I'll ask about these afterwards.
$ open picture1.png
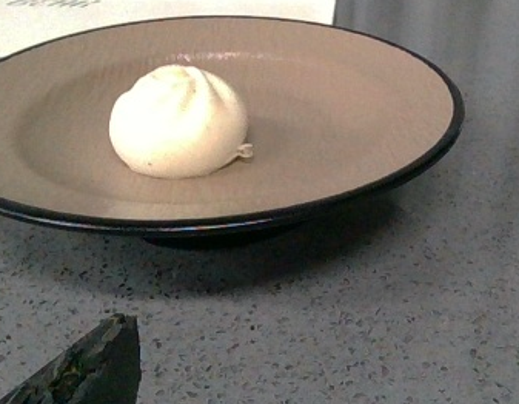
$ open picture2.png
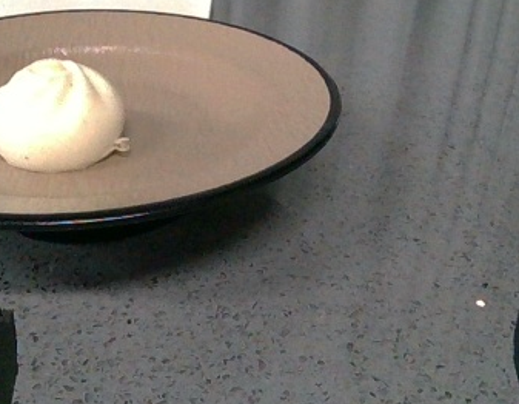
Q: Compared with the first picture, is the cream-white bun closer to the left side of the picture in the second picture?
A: yes
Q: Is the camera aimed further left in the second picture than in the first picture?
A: no
